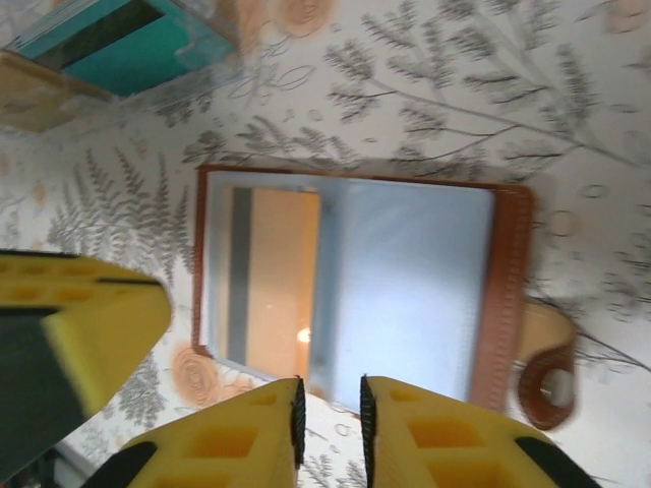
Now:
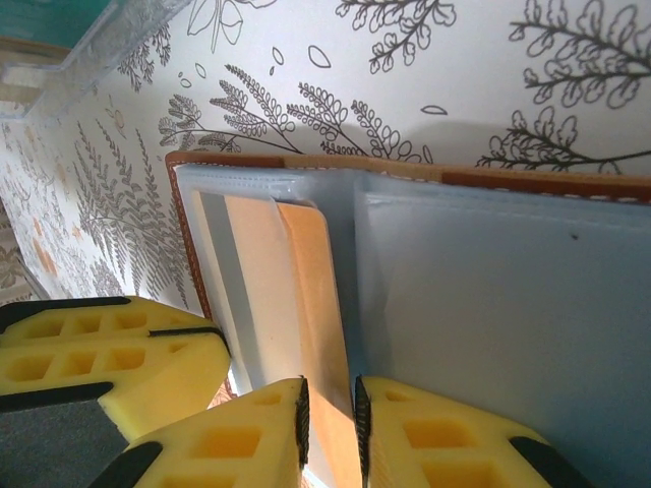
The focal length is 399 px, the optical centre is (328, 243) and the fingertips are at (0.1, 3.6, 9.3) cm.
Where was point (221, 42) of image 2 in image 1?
[253, 103]
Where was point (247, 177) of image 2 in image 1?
[274, 176]
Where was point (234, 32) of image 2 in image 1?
[264, 99]
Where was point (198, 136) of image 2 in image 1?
[221, 155]
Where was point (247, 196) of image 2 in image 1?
[275, 188]
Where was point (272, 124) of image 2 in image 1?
[281, 147]
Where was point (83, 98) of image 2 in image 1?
[105, 131]
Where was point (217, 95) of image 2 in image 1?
[243, 131]
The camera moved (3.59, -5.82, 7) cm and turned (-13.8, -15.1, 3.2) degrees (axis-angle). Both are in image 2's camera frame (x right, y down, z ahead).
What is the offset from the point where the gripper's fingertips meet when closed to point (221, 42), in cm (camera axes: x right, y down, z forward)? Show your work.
Match in image 1: (253, 103)
Lens distortion: small
Without the rotation = (253, 103) rotated by (13.8, 15.1, -3.2) degrees = (346, -12)
Shift in x = 346 - 221 = 125 px
Pixels from centre = 346 - 328 = 18 px
Depth = (focal length * move right - pixels from centre * move ahead) / shift = (399 * 3.59 - 18 * 7) / 125 = (1432.41 - 126) / 125 = 1306.41 / 125 = 10.5 cm
Right of the camera = (x - centre x) * depth / focal length = (221 - 328) * 10.5 / 399 = -2.8 cm
Down from the camera = (y - centre y) * depth / focal length = (42 - 243) * 10.5 / 399 = -5.3 cm
Offset = (right, down, depth) - fingertips = (-2.8, -5.3, 10.5) - (0.1, 3.6, 9.3) = (-2.9, -8.9, 1.2) cm
Is that point where the fingertips would close? no
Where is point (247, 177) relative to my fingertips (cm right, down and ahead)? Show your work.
Match in image 1: (274, 176)
Lens distortion: small
Without the rotation = (274, 176) rotated by (13.8, 15.1, -3.2) degrees = (373, 71)
Shift in x = 373 - 247 = 126 px
Pixels from centre = 373 - 328 = 45 px
Depth = (focal length * move right - pixels from centre * move ahead) / shift = (399 * 3.59 - 45 * 7) / 126 = (1432.41 - 315) / 126 = 1117.41 / 126 = 8.9 cm
Right of the camera = (x - centre x) * depth / focal length = (247 - 328) * 8.9 / 399 = -1.8 cm
Down from the camera = (y - centre y) * depth / focal length = (177 - 243) * 8.9 / 399 = -1.5 cm
Offset = (right, down, depth) - fingertips = (-1.8, -1.5, 8.9) - (0.1, 3.6, 9.3) = (-1.9, -5.1, -0.4) cm
Is that point where the fingertips would close? no
